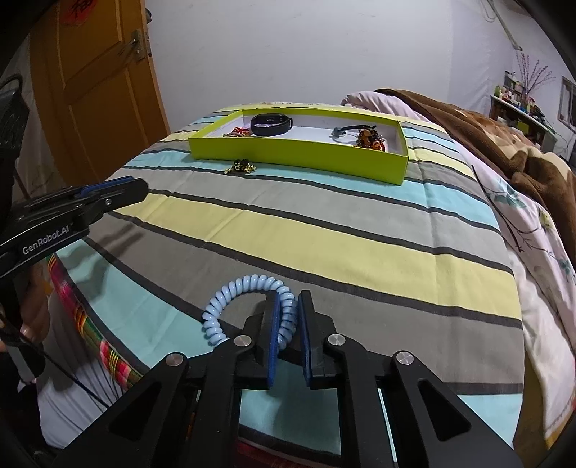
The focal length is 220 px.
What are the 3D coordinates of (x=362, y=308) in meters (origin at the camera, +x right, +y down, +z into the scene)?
(0.045, 0.039, 0.121)

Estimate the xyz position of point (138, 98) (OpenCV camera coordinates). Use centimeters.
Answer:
(-72.8, -70.7, 73.6)

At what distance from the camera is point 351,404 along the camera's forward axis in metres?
0.047

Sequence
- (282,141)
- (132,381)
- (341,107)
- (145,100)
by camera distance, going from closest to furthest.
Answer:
(132,381) → (282,141) → (341,107) → (145,100)

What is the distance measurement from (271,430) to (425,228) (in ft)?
0.594

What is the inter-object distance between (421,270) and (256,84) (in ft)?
4.573

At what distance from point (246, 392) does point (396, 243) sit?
14.2 centimetres

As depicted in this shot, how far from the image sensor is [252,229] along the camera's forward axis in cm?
17.5

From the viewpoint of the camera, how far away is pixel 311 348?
75 millimetres

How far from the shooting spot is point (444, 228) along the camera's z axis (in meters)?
0.158

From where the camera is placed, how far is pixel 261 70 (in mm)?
1024

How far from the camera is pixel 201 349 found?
0.352ft

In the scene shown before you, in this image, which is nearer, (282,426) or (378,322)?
(282,426)

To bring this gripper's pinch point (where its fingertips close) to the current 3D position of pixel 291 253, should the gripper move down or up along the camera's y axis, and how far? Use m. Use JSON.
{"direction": "up", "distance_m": 0.028}

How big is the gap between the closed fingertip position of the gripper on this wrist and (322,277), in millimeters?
28

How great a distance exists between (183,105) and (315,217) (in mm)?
1435

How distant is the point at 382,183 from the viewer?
20.8 centimetres

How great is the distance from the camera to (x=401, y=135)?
0.236m

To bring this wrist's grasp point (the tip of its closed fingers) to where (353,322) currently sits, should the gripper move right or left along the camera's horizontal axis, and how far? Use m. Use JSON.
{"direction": "right", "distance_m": 0.037}

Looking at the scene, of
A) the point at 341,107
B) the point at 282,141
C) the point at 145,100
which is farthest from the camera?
the point at 145,100

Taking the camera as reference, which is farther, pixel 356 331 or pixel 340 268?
pixel 340 268

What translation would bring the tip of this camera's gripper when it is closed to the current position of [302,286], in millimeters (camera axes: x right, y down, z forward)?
(9, -9, 7)

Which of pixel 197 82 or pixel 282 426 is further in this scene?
pixel 197 82

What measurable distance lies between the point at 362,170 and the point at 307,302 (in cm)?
16.2

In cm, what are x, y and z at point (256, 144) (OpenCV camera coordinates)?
(-3.3, -11.0, 23.2)

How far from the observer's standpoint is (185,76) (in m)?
0.970

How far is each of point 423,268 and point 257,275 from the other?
11.6 centimetres
